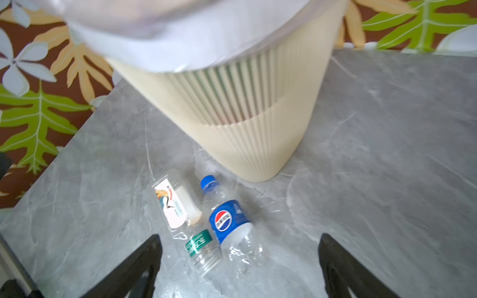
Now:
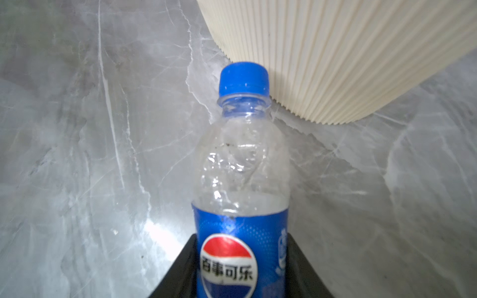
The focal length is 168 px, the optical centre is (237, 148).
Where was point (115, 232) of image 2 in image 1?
[169, 256]
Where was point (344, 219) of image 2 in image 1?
[272, 224]
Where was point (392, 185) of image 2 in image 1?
[289, 204]
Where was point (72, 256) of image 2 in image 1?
hidden
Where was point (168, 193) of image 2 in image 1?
hidden
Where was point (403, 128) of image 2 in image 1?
[291, 177]
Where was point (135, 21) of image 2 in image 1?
[165, 145]
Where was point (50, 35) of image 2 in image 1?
[121, 159]
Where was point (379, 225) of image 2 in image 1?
[286, 224]
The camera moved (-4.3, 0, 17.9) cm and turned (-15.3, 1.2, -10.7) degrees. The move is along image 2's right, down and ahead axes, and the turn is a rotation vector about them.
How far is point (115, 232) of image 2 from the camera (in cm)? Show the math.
Same point in image 1: (169, 256)
Lens distortion: small, but non-square pixels can throw off triangulation
Depth: about 14.8 cm
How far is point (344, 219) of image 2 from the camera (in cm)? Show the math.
Same point in image 1: (272, 224)
Lens distortion: small
With the camera's turn undone = (272, 224) rotated by (15.3, -1.2, 10.7) degrees = (256, 179)
Disparity in x = 256 - 344 = -88 px
Pixels from centre = 256 - 237 = 19 px
Depth = (focal length * move right - pixels from centre * move ahead) / disparity = (168 * (-4.3) - 19 * 17.9) / (-88) = (-722.4 - 340.1) / (-88) = -1062.5 / (-88) = 12.1 cm
